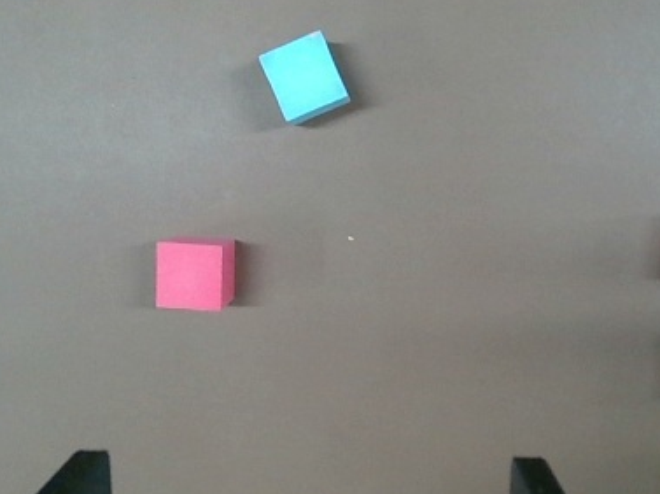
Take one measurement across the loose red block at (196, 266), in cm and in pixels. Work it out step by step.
True size ≈ 6.3 cm
Endpoints: (196, 240), (196, 310)
Apparent size = 310 - 240 = 70 px
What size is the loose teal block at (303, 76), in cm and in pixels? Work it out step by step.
True size ≈ 6.7 cm
Endpoints: (289, 43), (321, 115)
Apparent size = sqrt((321 - 289)^2 + (115 - 43)^2) = 79 px
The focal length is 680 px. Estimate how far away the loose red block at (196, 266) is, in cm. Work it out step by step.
Depth = focal length * true size / apparent size = 680 * 6.3 / 70 = 61.2 cm
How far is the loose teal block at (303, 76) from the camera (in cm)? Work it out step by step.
Depth = focal length * true size / apparent size = 680 * 6.7 / 79 = 57.7 cm
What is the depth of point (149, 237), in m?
0.660
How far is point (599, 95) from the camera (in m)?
0.637
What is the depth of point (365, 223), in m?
0.653
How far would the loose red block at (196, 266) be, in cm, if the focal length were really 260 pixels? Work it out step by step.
Depth = focal length * true size / apparent size = 260 * 6.3 / 70 = 23.4 cm
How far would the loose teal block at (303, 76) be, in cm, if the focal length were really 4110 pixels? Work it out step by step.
Depth = focal length * true size / apparent size = 4110 * 6.7 / 79 = 348.6 cm
